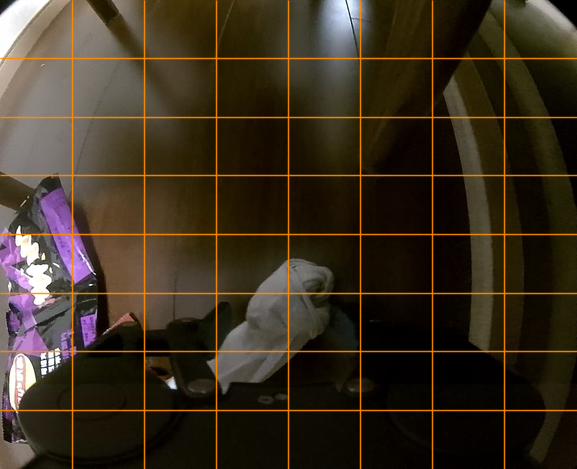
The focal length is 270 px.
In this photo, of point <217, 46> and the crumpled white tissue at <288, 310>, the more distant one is point <217, 46>.
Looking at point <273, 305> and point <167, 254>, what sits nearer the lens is point <273, 305>.
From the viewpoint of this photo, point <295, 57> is 177 millimeters away.
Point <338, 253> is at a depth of 165 millimeters.
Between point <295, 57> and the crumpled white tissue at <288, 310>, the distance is 188 millimeters.
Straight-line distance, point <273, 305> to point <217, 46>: 217 millimeters.
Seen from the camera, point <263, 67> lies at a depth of 177 millimeters.
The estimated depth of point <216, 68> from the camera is 180 millimeters.
